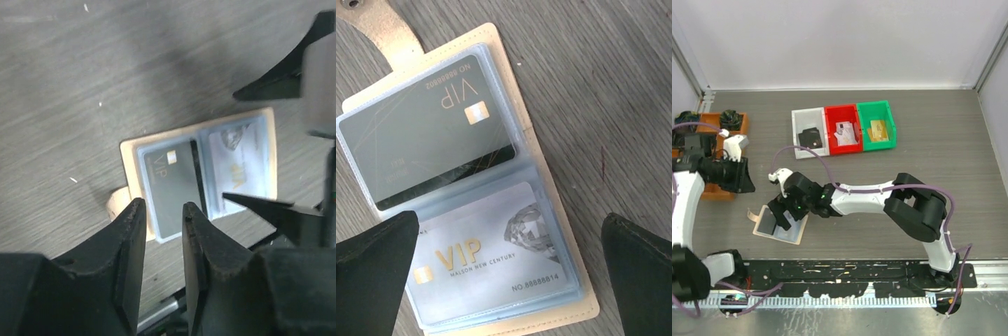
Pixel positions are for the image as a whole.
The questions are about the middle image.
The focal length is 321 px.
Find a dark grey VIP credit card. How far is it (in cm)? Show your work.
Location: (425, 140)
Edges: (406, 88), (446, 184)
Size in pixels = √((446 − 406)² + (184 − 88)²) = 104 px
True size ≈ 5.3 cm
Depth = focal length × true size / size in pixels = 321 × 5.3 / 104 = 16.4 cm
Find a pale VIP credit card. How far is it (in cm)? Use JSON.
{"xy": [492, 258], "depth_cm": 16.3}
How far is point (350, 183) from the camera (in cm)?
19.6
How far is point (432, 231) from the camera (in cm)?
17.1
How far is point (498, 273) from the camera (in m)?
0.162
